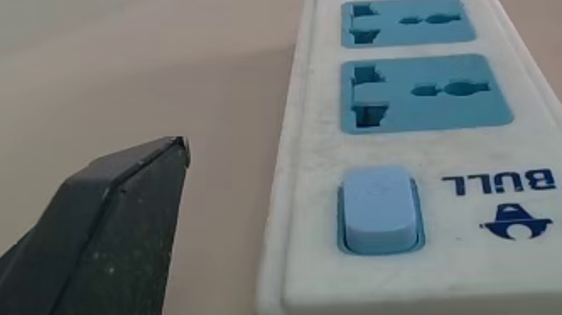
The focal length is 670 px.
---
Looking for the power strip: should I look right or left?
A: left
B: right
B
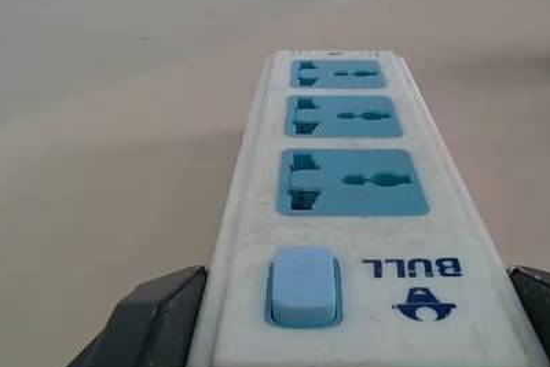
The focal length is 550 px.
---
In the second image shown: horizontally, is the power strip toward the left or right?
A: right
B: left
A
